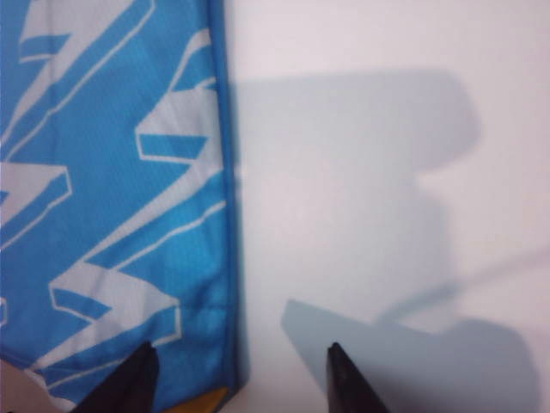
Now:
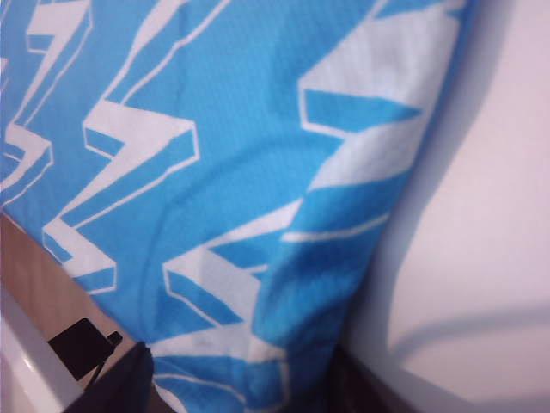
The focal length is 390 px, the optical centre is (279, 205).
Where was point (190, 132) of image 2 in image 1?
[64, 174]
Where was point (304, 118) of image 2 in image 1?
[140, 152]
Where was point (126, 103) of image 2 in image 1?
[10, 159]
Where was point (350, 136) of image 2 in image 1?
[167, 158]
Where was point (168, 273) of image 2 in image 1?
[54, 290]
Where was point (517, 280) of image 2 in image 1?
[265, 227]
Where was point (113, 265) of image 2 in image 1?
[6, 299]
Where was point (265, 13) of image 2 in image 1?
[108, 88]
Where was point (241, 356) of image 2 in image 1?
[117, 336]
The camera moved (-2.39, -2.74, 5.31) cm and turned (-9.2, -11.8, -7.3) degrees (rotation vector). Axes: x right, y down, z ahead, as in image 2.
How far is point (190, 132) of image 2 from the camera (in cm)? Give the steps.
Same point in image 1: (64, 174)
Lens distortion: small
Without the rotation = (64, 174) rotated by (9.2, 11.8, 7.3) degrees = (164, 94)
Disparity in y = 94 - 132 = -38 px
Pixels from centre = 94 - 205 = -111 px
Depth = (focal length * move down - pixels from centre * move ahead) / disparity = (390 * (-2.74) - (-111) * 5.31) / (-38) = (-1068.6 - (-589.41)) / (-38) = -479.19 / (-38) = 12.6 cm
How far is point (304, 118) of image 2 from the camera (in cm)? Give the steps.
Same point in image 1: (140, 152)
Lens distortion: small
Without the rotation = (140, 152) rotated by (9.2, 11.8, 7.3) degrees = (234, 78)
Disparity in x = 234 - 304 = -70 px
Pixels from centre = 234 - 279 = -45 px
Depth = (focal length * move right - pixels from centre * move ahead) / disparity = (390 * (-2.39) - (-45) * 5.31) / (-70) = (-932.1 - (-238.95)) / (-70) = -693.15 / (-70) = 9.9 cm
